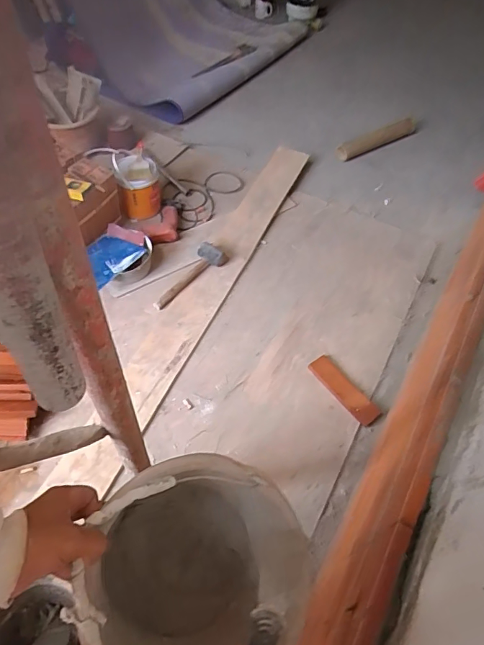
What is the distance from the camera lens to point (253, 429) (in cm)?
117.9

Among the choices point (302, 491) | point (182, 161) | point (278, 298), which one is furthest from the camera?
point (182, 161)

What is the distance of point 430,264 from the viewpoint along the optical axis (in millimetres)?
1536

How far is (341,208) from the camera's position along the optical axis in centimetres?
171.9

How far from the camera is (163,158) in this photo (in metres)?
1.839

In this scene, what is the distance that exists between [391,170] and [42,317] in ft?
6.063

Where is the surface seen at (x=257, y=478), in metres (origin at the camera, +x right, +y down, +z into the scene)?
(0.017, 0.175, 0.489)

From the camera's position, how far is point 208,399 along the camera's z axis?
4.019 feet

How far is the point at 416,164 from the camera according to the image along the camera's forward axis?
1837mm

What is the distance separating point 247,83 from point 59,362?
7.450 feet

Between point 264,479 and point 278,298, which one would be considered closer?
point 264,479

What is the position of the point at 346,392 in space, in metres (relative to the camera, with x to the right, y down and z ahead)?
(0.300, 0.201, 1.249)

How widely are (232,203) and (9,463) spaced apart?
4.386ft

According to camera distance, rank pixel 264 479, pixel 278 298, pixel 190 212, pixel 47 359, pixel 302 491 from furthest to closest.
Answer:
pixel 190 212, pixel 278 298, pixel 302 491, pixel 264 479, pixel 47 359

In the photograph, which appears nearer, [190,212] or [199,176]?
[190,212]

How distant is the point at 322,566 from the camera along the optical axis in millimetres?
996

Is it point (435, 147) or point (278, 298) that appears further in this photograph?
point (435, 147)

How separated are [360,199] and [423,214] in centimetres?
24.3

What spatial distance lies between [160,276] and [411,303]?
0.837 m

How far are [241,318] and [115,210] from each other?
1.965 ft

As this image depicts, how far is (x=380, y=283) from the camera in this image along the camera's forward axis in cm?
147.2

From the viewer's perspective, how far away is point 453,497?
0.516m

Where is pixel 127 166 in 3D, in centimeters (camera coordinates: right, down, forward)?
(-39.3, -53.7, 151.7)
